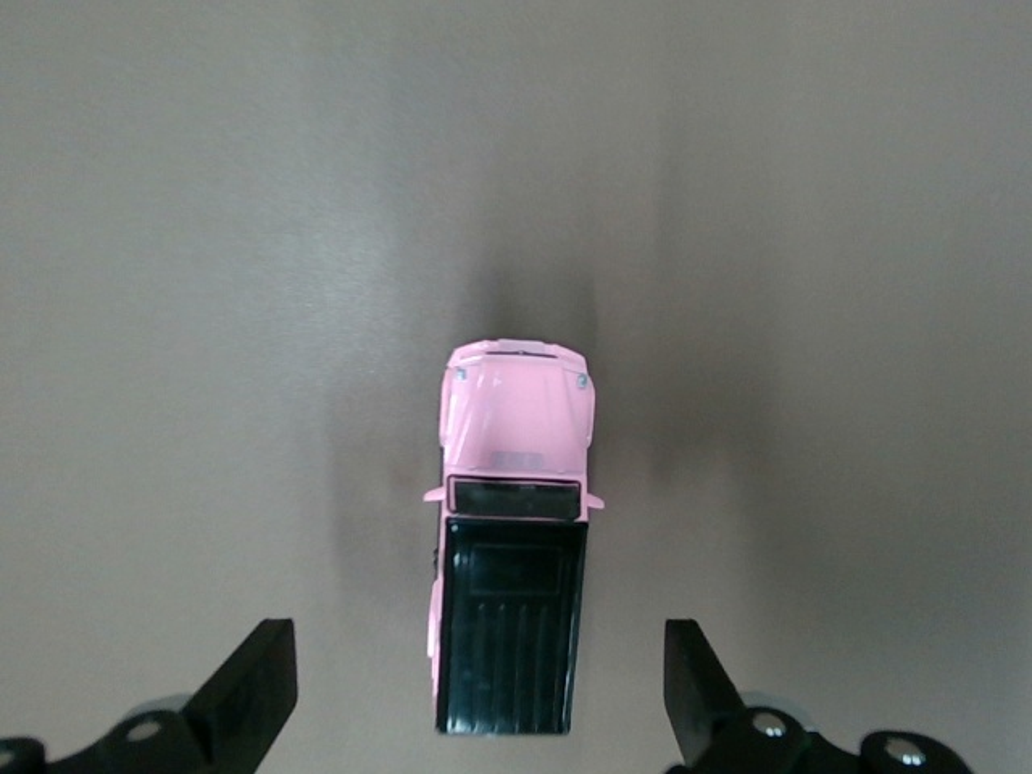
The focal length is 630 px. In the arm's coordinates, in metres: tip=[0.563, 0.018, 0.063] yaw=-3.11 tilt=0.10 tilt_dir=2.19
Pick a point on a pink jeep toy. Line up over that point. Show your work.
Pink jeep toy: at (518, 399)
Going straight down, the gripper lands at: (482, 601)
Error right in the image ≈ 0.013 m
Error up in the image ≈ 0.055 m
Image right, in the arm's axes = (cos(yaw), sin(yaw)) = (cos(-3.11), sin(-3.11)) = (-1.000, -0.032)
Image up, in the arm's axes = (-sin(yaw), cos(yaw)) = (0.032, -1.000)
Move = error right · image right + error up · image up = 0.013 · (-1.000, -0.032) + 0.055 · (0.032, -1.000) = (-0.011, -0.055) m
Target = tip + move = (0.563, 0.018) + (-0.011, -0.055) = (0.552, -0.037) m
Length of the move = √((-0.011)² + (-0.055)²) = 0.056 m
Lined up already (within 0.02 m)? 0.056 ≥ 0.02, so no
